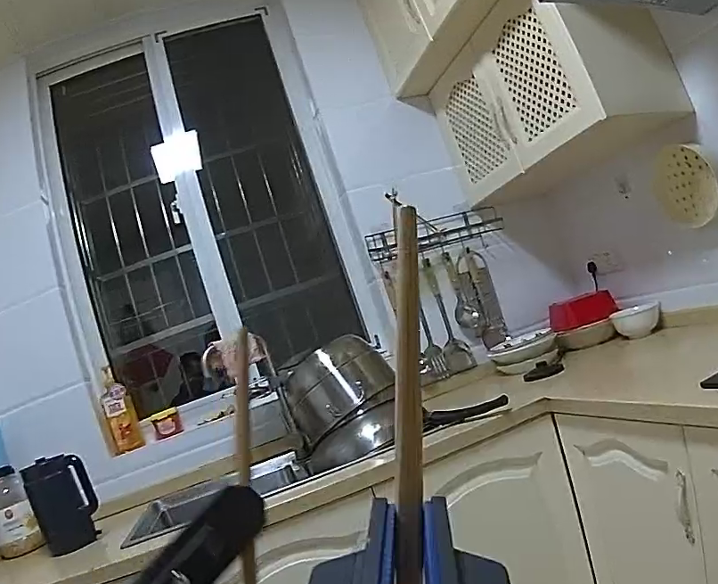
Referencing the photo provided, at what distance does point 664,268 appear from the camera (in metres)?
1.420

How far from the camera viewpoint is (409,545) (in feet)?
0.358

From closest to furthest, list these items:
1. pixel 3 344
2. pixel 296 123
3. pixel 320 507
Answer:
pixel 320 507 → pixel 3 344 → pixel 296 123

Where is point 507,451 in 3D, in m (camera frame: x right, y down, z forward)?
(0.317, 0.338, 1.115)

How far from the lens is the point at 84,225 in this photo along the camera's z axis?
65.20 inches

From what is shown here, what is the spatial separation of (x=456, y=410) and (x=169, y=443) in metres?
0.884

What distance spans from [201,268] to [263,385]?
452 millimetres

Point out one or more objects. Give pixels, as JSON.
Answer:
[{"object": "darker brown wooden chopstick", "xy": [406, 380]}]

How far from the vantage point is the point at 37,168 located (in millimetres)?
1550

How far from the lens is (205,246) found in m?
1.716

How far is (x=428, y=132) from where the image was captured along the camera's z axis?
1831 millimetres

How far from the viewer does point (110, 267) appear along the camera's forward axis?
1.654m

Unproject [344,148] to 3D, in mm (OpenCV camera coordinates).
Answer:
(-53, -472, 1769)

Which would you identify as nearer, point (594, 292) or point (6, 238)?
point (6, 238)

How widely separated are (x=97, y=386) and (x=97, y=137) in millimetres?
843

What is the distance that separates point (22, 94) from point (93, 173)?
0.418 metres

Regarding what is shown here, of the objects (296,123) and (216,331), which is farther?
(296,123)

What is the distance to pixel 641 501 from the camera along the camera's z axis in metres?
0.890
